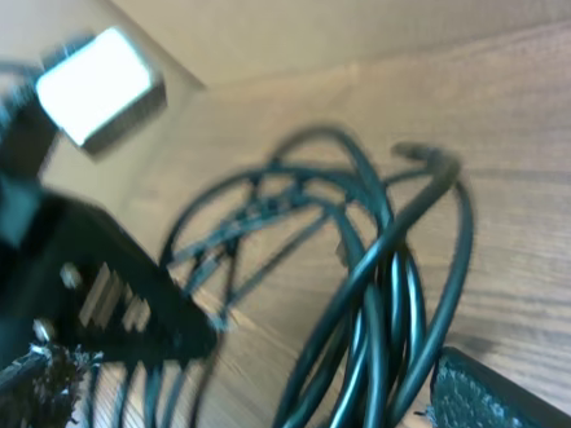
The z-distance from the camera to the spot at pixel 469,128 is 16.3 in.
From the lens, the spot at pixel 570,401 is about 10.5 in away.
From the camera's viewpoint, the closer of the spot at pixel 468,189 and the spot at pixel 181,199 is the spot at pixel 468,189.
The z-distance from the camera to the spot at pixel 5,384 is 2.7 in.
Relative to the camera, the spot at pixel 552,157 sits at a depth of 13.8 in.
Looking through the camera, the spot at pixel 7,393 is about 2.6 in away.
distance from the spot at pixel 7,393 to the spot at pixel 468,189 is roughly 15.1 in
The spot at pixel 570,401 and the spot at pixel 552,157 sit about 7.3 in from each other.
